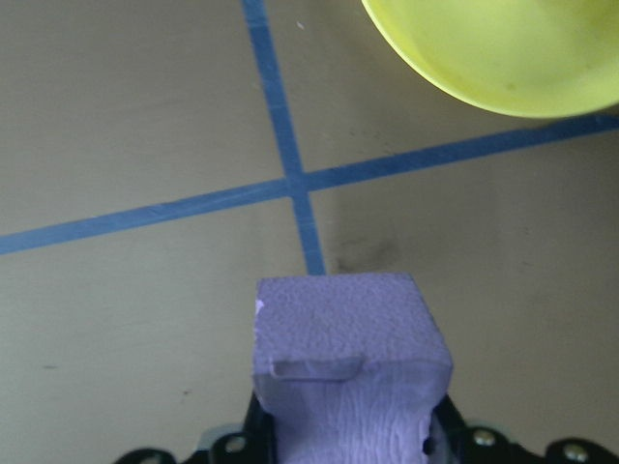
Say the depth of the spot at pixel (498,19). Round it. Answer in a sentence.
It's roughly 21 cm from the lens.
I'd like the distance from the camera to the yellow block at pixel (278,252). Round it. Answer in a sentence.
This photo doesn't show any yellow block.
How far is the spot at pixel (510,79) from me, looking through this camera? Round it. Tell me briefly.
Somewhere near 21 cm.
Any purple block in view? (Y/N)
Y.
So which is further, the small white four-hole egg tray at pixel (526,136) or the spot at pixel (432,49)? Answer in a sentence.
I don't see any small white four-hole egg tray in this image.
